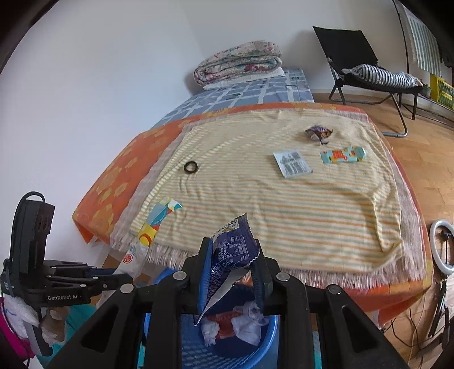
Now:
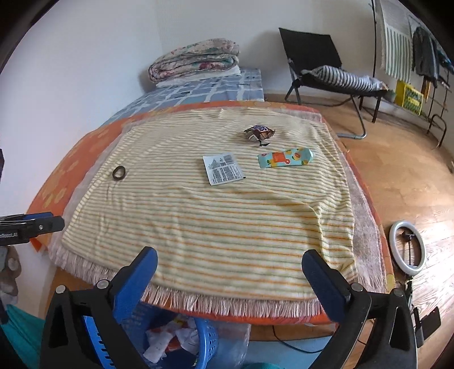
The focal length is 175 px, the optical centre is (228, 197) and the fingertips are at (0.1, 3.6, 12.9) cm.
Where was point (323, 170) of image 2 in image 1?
[374, 166]
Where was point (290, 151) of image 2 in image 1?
[347, 149]
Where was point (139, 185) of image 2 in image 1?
[215, 178]
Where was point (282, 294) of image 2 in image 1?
[348, 267]
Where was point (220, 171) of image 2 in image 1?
[291, 166]
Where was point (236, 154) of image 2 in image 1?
[302, 151]
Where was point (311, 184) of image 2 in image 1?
[366, 178]
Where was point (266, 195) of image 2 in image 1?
[331, 186]
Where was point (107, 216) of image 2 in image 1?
[184, 205]
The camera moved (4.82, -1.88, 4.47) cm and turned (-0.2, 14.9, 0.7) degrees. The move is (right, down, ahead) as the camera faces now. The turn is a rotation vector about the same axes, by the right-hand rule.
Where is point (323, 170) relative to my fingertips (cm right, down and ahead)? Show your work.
Same point in image 1: (374, 166)
Lens distortion: too large to triangulate
Depth ≈ 29.1 cm
Right of the camera ≈ 17.7 cm
Down from the camera ≈ -5.1 cm
From the fingertips = (right, down, depth) − fingertips = (17.7, -5.1, 29.1) − (0.1, 3.6, 12.9) = (17.6, -8.7, 16.2) cm
Would the fingertips close on that exact spot? no
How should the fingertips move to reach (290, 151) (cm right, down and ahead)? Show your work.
Same point in image 1: (347, 149)
Lens distortion: too large to triangulate
Depth ≈ 31.2 cm
Right of the camera ≈ 12.0 cm
Down from the camera ≈ -8.9 cm
From the fingertips = (right, down, depth) − fingertips = (12.0, -8.9, 31.2) − (0.1, 3.6, 12.9) = (11.9, -12.5, 18.3) cm
Would the fingertips close on that exact spot? no
